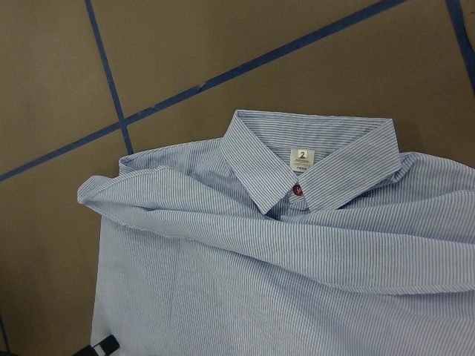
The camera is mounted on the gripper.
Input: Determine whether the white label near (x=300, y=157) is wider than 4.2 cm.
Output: no
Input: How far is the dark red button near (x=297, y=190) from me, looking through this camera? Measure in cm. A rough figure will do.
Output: 35
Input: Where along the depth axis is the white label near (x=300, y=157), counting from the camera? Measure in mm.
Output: 354
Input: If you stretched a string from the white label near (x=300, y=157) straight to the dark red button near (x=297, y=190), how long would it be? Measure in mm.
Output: 35
